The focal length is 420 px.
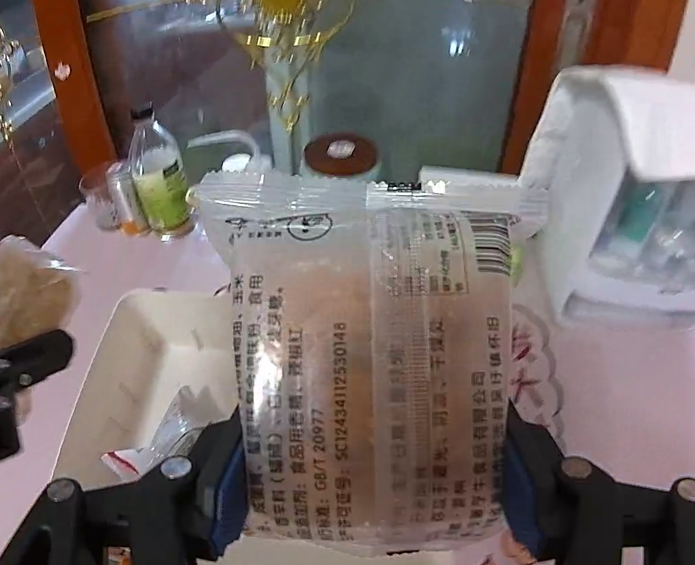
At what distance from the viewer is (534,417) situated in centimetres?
37.7

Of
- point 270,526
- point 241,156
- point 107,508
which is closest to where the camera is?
point 107,508

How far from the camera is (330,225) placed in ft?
0.33

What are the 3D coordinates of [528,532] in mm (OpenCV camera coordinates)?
(35, 50, 66)

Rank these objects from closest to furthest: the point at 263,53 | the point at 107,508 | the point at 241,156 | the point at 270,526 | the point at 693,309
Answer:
the point at 107,508 < the point at 270,526 < the point at 693,309 < the point at 263,53 < the point at 241,156

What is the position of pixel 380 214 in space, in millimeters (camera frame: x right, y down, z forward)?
(8, -17, 102)

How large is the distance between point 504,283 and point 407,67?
0.45m

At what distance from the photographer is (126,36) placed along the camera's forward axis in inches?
17.57

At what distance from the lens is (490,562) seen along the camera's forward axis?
283 millimetres

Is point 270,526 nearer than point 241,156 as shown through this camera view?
Yes

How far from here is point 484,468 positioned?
8.9cm

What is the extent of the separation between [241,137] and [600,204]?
1.255 ft

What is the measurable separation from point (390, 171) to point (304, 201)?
49.1 cm

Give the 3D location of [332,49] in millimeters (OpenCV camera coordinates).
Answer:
(-22, -284, 451)

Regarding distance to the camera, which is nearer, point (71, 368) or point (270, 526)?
point (270, 526)

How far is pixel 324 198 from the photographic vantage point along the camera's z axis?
0.352 feet

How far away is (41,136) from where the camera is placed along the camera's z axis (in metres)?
1.18

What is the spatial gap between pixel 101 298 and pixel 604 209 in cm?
60.1

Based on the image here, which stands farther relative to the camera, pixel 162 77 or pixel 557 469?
pixel 162 77

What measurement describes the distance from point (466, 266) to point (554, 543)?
6.5 centimetres

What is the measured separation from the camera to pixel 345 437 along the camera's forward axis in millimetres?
91

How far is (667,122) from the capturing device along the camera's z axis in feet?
0.83

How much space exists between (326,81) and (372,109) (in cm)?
7.1
